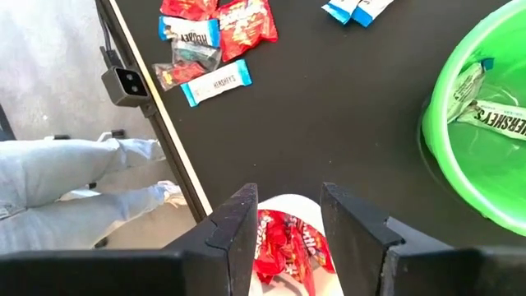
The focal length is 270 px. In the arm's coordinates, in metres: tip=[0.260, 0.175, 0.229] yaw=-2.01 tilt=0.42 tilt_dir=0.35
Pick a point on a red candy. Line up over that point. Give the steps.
Red candy: at (247, 27)
Spot straight below the gripper: (333, 150)
Gap right in the picture ≈ -0.108 m
Gap up in the picture ≈ 0.154 m
Picture right, in the arm's axes = (cos(yaw), sin(yaw)) = (cos(-2.01), sin(-2.01)) = (-0.425, -0.905)
Picture up, in the arm's axes = (-sin(yaw), cos(yaw)) = (0.905, -0.425)
Move = gap right × picture right + gap up × picture up = -0.108 × (-0.425, -0.905) + 0.154 × (0.905, -0.425) = (0.185, 0.032) m
Goal = tip + move = (0.260, 0.175) + (0.185, 0.032) = (0.445, 0.207) m
Distance to move = √(0.185² + 0.032²) = 0.188 m
Already lined up (within 0.02 m)? 0.188 ≥ 0.02, so no
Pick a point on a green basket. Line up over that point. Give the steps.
Green basket: at (481, 157)
Spot straight below the gripper: (333, 150)
Gap right in the picture ≈ 0.158 m
Gap up in the picture ≈ -0.003 m
Picture right, in the arm's axes = (cos(yaw), sin(yaw)) = (cos(-2.01), sin(-2.01)) = (-0.425, -0.905)
Picture up, in the arm's axes = (-sin(yaw), cos(yaw)) = (0.905, -0.425)
Move = gap right × picture right + gap up × picture up = 0.158 × (-0.425, -0.905) + (-0.003) × (0.905, -0.425) = (-0.070, -0.142) m
Goal = tip + move = (0.260, 0.175) + (-0.070, -0.142) = (0.190, 0.033) m
Distance to move = √((-0.070)² + (-0.142)²) = 0.158 m
Already lined up (within 0.02 m)? 0.158 ≥ 0.02, so no
